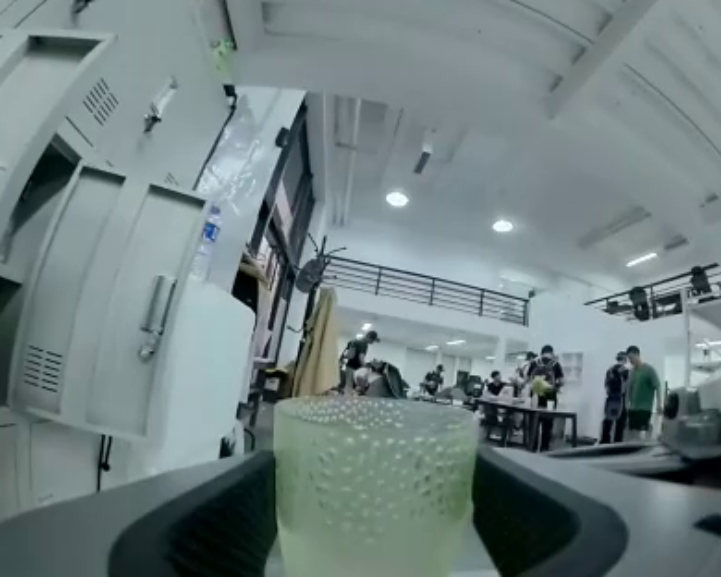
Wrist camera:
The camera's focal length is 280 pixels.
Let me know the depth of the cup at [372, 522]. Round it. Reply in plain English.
The estimated depth of the cup at [372, 522] from the camera is 8 centimetres.
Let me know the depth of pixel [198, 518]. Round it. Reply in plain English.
The estimated depth of pixel [198, 518] from the camera is 6 centimetres.
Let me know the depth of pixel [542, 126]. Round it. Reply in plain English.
The estimated depth of pixel [542, 126] from the camera is 150 centimetres.
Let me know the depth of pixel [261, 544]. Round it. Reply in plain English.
The estimated depth of pixel [261, 544] from the camera is 8 centimetres.
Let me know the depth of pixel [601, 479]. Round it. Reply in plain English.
The estimated depth of pixel [601, 479] from the camera is 6 centimetres.
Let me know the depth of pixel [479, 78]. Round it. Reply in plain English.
The estimated depth of pixel [479, 78] from the camera is 139 centimetres.
